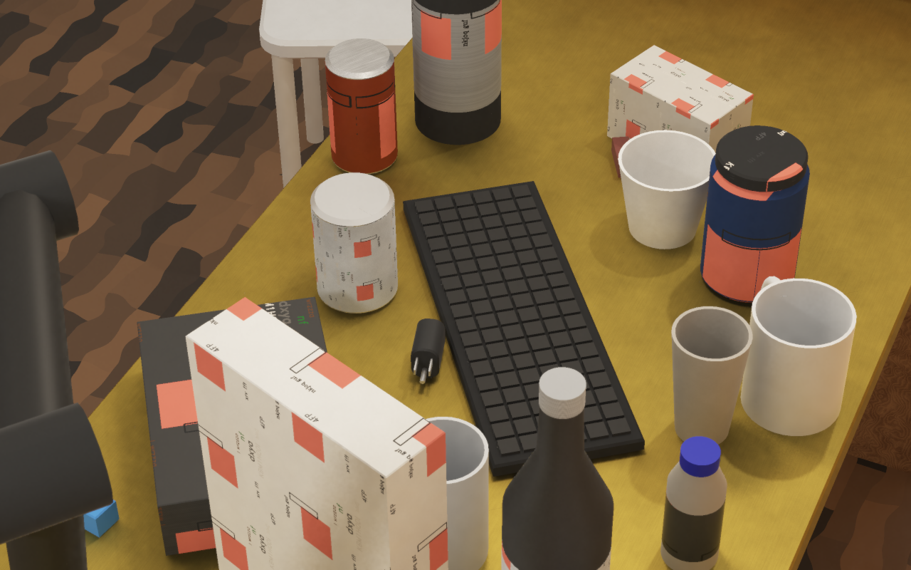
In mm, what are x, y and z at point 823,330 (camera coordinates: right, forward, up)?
(313, 1596, -39)

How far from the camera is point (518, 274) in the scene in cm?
171.0

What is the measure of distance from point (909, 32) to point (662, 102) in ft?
1.232

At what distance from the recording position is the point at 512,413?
157.7cm

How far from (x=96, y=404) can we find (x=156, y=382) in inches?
44.06

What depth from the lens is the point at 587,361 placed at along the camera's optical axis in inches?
63.91

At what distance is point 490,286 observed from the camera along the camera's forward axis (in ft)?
5.572

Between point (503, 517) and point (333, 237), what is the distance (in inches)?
17.25

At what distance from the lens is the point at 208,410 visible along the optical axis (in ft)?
4.196

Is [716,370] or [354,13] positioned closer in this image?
[716,370]

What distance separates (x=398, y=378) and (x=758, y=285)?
33.5cm

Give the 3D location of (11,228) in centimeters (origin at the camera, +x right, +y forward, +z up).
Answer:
(-25.1, 106.0, 3.2)

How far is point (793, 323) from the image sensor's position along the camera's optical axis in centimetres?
160.3

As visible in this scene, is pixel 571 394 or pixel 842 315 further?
pixel 842 315

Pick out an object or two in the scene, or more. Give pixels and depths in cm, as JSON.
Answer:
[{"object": "bottle", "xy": [694, 507], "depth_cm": 141.5}, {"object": "jar", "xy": [754, 210], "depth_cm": 162.5}]

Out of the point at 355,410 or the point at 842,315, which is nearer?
the point at 355,410

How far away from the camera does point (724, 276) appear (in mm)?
1687

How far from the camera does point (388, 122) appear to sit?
5.964 ft
